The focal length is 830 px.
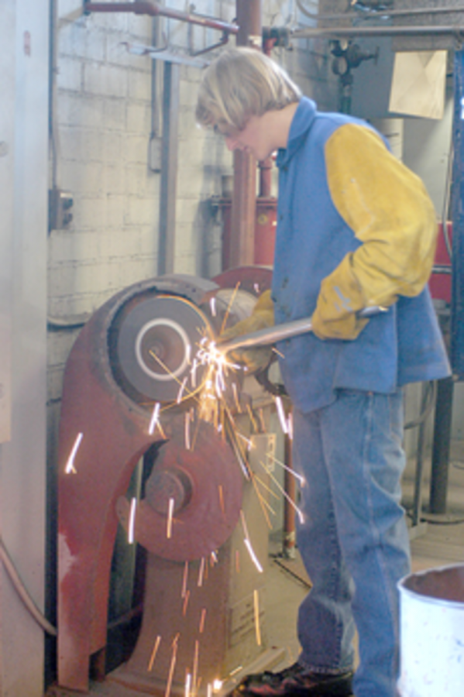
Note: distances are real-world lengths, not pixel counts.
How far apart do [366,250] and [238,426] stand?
2.32ft

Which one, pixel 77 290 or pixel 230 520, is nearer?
pixel 230 520

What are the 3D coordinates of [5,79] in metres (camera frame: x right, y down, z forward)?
(-0.52, -0.62, 1.91)

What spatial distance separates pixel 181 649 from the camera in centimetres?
239

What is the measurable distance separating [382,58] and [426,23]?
0.90 m

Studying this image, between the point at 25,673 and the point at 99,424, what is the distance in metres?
0.74

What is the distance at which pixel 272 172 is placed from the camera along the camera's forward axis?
3996mm

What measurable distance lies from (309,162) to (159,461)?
0.86 meters

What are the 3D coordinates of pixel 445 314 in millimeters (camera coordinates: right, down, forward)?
(951, -154, 3697)

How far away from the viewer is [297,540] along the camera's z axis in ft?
7.05

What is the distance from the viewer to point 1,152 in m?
1.95

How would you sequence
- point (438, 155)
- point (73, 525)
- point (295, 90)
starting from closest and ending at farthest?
point (295, 90)
point (73, 525)
point (438, 155)

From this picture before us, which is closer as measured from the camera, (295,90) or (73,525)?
(295,90)

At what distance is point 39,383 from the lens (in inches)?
90.7

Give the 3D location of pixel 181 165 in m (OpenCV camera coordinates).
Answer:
(-0.20, -0.71, 3.22)

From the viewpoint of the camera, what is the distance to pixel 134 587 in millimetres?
2701

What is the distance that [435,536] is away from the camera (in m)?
3.88

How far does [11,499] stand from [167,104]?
155cm

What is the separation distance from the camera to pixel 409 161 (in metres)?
5.18

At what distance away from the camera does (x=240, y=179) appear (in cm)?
320

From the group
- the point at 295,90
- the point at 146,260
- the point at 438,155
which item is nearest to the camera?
the point at 295,90

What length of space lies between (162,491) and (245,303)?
0.61 meters

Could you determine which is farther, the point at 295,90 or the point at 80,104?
the point at 80,104
